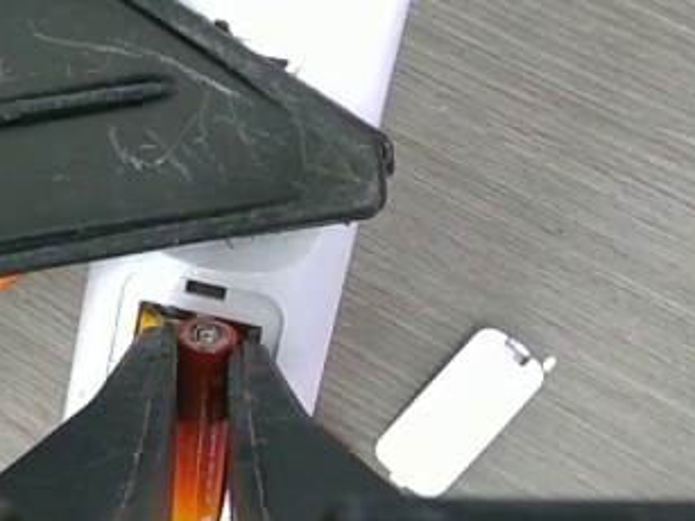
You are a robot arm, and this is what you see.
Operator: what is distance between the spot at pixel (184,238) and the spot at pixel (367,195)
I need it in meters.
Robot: 0.028
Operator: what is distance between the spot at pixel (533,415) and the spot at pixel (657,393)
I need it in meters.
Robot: 0.041
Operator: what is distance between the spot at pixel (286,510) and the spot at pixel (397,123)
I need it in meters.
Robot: 0.254
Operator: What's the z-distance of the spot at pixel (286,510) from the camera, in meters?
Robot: 0.078
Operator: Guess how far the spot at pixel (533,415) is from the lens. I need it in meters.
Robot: 0.312
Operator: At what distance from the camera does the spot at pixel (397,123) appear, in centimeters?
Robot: 32.1
